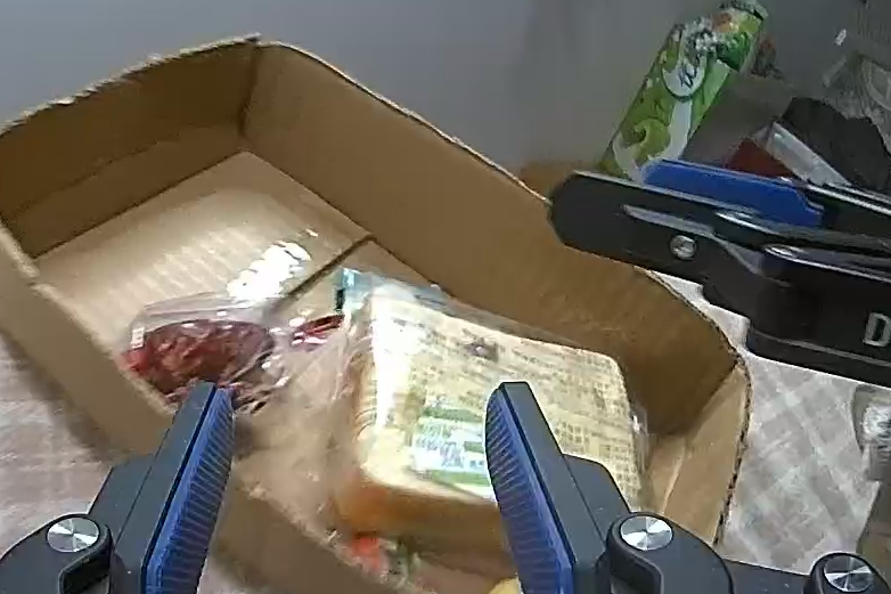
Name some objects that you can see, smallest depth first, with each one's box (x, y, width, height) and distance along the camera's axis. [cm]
1. red clear snack packet: [121, 298, 219, 114]; 19.5 cm
2. packaged bread: [333, 270, 308, 302]; 22.2 cm

